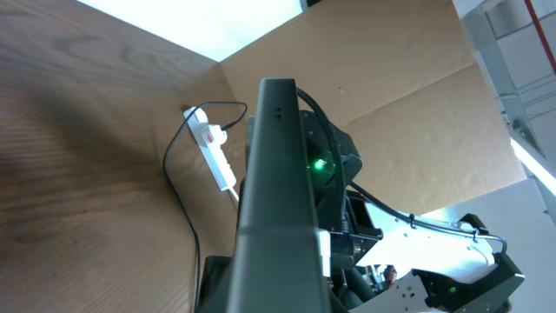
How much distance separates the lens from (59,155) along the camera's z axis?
0.34m

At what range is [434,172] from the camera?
0.95m

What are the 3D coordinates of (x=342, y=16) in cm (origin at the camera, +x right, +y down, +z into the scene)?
(20.9, -47.0, 94.3)

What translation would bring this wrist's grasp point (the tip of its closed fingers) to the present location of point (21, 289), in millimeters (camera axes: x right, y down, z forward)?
(-231, 84, 156)

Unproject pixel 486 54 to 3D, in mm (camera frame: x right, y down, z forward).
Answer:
(2364, -1176, 3197)

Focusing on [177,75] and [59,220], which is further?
[177,75]

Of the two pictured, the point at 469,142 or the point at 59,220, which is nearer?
the point at 59,220

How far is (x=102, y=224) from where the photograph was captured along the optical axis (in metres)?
0.35

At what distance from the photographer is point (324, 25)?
961mm

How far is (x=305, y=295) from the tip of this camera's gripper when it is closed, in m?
0.04

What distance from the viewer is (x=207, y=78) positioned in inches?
35.21

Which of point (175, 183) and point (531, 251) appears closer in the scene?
point (175, 183)

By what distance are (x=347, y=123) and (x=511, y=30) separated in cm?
323.3

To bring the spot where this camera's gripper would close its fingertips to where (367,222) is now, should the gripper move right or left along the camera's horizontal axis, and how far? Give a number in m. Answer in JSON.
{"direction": "right", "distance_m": 0.091}

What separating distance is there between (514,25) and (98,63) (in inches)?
154.64

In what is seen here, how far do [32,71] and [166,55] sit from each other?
385 mm

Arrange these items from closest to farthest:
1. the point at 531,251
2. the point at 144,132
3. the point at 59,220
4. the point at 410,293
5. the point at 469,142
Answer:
the point at 59,220
the point at 410,293
the point at 144,132
the point at 469,142
the point at 531,251

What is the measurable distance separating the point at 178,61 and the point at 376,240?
0.69 m

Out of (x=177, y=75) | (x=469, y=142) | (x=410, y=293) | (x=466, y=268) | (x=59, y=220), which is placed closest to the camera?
(x=59, y=220)

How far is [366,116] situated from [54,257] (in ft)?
2.95

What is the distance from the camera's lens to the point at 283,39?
100.0 centimetres

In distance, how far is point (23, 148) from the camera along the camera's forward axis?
0.990ft

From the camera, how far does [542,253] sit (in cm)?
334.6

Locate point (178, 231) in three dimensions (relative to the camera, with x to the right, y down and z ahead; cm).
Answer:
(-17.1, 12.5, 47.3)

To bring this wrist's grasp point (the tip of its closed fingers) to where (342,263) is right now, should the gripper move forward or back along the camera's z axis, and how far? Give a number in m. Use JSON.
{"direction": "forward", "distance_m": 0.164}

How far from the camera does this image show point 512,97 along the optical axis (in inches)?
124.19

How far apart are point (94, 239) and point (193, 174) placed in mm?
266
